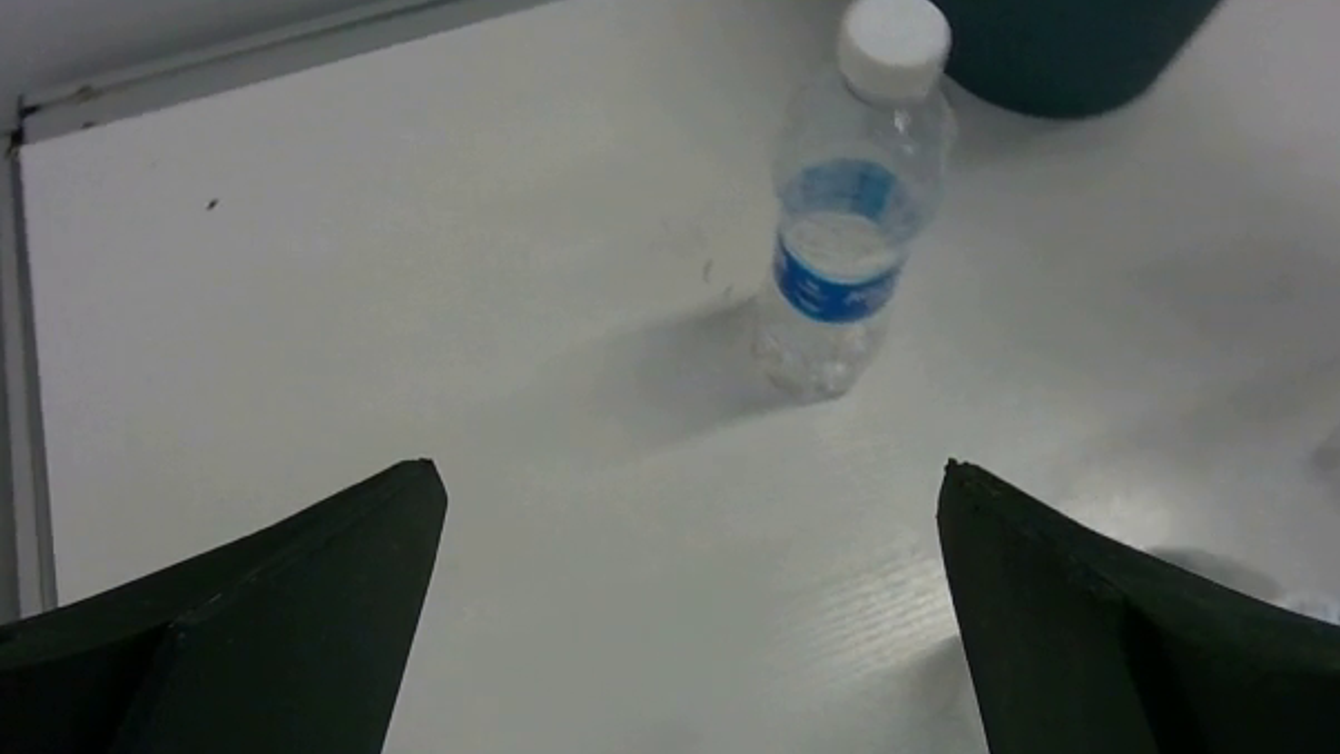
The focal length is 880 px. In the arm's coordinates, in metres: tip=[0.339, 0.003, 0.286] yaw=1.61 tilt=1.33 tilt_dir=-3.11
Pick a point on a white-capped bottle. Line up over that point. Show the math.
White-capped bottle: pixel (862, 152)
Going straight down, the gripper lands at: (711, 687)
Error right in the picture ≈ 0.054 m
Error up in the picture ≈ 0.141 m
Picture right, in the arm's axes = (cos(yaw), sin(yaw)) = (cos(1.61), sin(1.61)) = (-0.039, 0.999)
Picture up, in the arm's axes = (-sin(yaw), cos(yaw)) = (-0.999, -0.039)
Move = error right × picture right + error up × picture up = 0.054 × (-0.039, 0.999) + 0.141 × (-0.999, -0.039) = (-0.143, 0.048) m
Goal = tip + move = (0.339, 0.003) + (-0.143, 0.048) = (0.196, 0.051) m
Distance to move = √((-0.143)² + 0.048²) = 0.151 m
Lined up already (within 0.02 m)? 0.151 ≥ 0.02, so no
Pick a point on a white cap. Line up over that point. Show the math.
White cap: pixel (893, 52)
Going straight down, the gripper lands at: (711, 687)
Error right in the picture ≈ 0.058 m
Error up in the picture ≈ 0.145 m
Picture right, in the arm's axes = (cos(yaw), sin(yaw)) = (cos(1.61), sin(1.61)) = (-0.039, 0.999)
Picture up, in the arm's axes = (-sin(yaw), cos(yaw)) = (-0.999, -0.039)
Move = error right × picture right + error up × picture up = 0.058 × (-0.039, 0.999) + 0.145 × (-0.999, -0.039) = (-0.147, 0.052) m
Goal = tip + move = (0.339, 0.003) + (-0.147, 0.052) = (0.192, 0.055) m
Distance to move = √((-0.147)² + 0.052²) = 0.156 m
Lined up already (within 0.02 m)? 0.156 ≥ 0.02, so no
